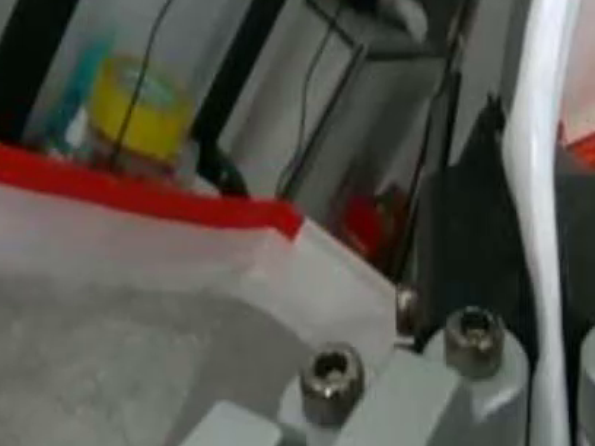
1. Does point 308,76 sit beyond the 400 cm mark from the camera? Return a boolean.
False
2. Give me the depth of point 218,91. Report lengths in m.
Maybe 1.373 m.
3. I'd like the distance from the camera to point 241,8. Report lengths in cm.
Roughly 132.8 cm.
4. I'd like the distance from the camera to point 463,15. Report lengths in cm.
Around 239.2 cm.
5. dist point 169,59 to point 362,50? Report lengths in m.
About 0.581 m apart.
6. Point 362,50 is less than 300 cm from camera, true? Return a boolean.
True
